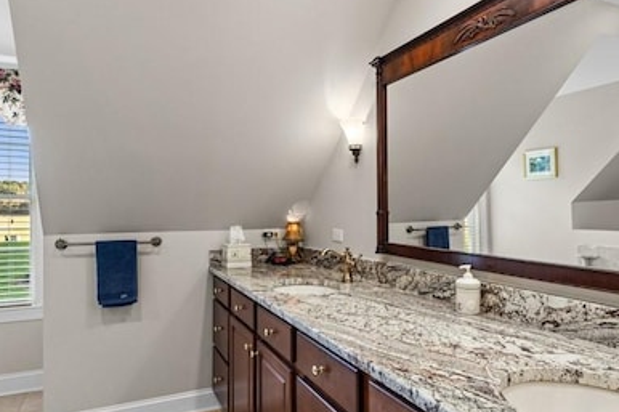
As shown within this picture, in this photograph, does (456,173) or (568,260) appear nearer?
(568,260)

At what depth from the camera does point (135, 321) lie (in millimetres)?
2827

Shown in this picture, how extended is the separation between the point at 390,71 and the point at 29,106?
5.65 feet

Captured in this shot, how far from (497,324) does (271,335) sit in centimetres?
86

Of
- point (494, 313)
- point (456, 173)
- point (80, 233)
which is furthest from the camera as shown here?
point (80, 233)

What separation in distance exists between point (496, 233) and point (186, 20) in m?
1.61

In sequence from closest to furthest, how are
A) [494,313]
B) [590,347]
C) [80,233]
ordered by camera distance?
[590,347] → [494,313] → [80,233]

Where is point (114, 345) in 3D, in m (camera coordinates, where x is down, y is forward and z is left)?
(0.86, 2.78, 1.19)

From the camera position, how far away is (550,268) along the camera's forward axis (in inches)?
55.2

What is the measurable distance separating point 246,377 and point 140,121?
1397 millimetres

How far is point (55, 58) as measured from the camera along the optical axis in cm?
202

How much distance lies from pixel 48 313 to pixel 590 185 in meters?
2.79

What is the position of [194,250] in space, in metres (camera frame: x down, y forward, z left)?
(0.30, 2.97, 0.75)

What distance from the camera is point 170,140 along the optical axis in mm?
2468

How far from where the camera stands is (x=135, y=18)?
199 centimetres

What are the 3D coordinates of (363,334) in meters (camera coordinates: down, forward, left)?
(0.39, 1.36, -0.17)

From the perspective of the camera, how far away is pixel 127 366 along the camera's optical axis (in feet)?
9.18

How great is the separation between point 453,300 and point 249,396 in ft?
3.45

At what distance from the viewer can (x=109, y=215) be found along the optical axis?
2.70 m

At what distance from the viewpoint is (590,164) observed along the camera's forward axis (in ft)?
4.41

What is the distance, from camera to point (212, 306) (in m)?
3.00

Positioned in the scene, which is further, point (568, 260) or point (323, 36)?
point (323, 36)

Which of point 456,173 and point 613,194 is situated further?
point 456,173
